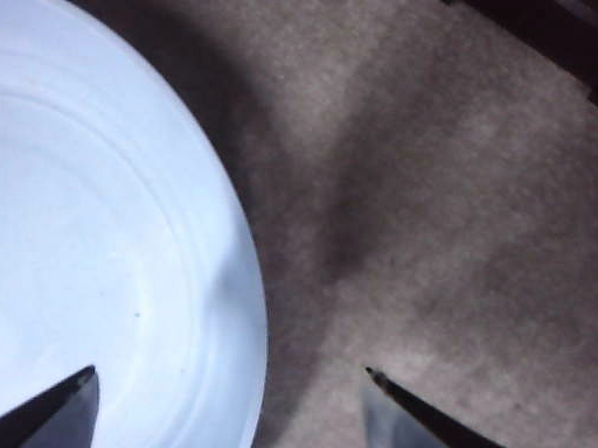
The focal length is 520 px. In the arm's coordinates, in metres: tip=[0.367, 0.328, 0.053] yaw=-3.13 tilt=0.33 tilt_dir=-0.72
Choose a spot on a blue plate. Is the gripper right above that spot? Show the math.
Blue plate: at (30, 233)
Where the gripper would land: (247, 365)
Gap right in the image ≈ -0.078 m
Gap up in the image ≈ 0.033 m
Image right, in the arm's axes = (cos(yaw), sin(yaw)) = (cos(-3.13), sin(-3.13)) = (-1.000, -0.012)
Image up, in the arm's axes = (-sin(yaw), cos(yaw)) = (0.012, -1.000)
Move = gap right × image right + gap up × image up = -0.078 × (-1.000, -0.012) + 0.033 × (0.012, -1.000) = (0.078, -0.032) m
New position = tip + move = (0.367, 0.328) + (0.078, -0.032) = (0.445, 0.296) m
Distance to move = √(0.078² + (-0.032)²) = 0.084 m
Lined up (within 0.02 m)? 0.084 ≥ 0.02, so no
